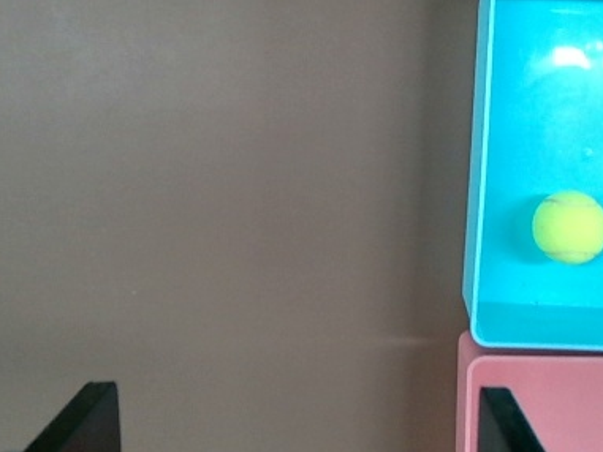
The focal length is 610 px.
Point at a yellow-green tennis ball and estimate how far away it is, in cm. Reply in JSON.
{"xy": [570, 222], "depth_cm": 53.1}
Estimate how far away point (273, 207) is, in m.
0.60
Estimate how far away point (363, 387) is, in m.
0.61
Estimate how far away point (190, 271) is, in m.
0.60
